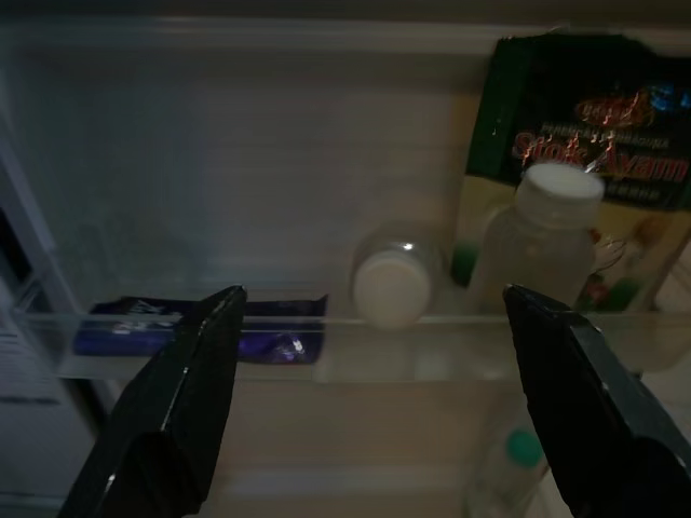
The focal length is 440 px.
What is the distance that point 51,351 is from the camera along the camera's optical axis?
249mm

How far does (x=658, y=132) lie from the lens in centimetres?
25.4

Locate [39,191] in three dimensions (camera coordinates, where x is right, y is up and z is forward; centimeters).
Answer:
(-18.1, 3.7, 25.9)

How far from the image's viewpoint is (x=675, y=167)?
0.851 ft

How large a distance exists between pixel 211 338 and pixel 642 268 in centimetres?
30.3

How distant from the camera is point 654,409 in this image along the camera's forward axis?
6.6 cm

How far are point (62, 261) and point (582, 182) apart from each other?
1.014 ft

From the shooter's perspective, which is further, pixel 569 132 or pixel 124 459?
pixel 569 132

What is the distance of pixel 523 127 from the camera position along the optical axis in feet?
0.88

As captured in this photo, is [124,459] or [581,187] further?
[581,187]

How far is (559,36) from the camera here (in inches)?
9.66

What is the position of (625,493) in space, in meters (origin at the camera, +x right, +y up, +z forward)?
(0.042, -0.036, 0.065)

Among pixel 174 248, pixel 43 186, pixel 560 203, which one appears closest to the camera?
pixel 560 203

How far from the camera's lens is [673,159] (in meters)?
0.26

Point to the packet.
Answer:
(276,343)

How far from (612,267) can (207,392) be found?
0.949 ft

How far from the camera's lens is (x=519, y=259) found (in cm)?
23.3

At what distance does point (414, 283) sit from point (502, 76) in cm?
13.4
